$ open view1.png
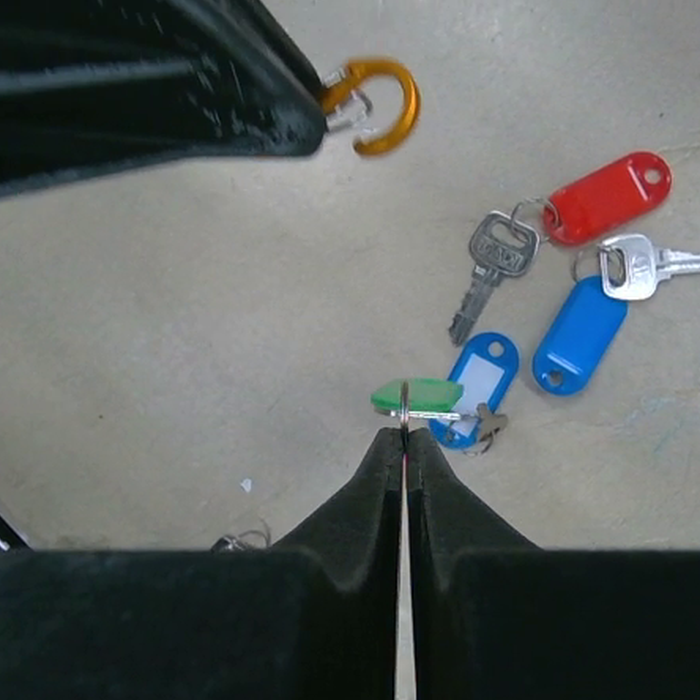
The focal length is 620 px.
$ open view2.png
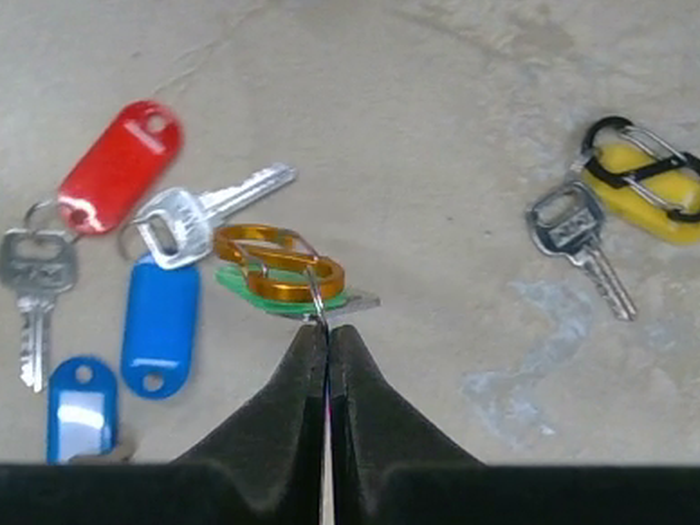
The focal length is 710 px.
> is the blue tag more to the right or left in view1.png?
right
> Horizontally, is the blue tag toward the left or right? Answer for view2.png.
left
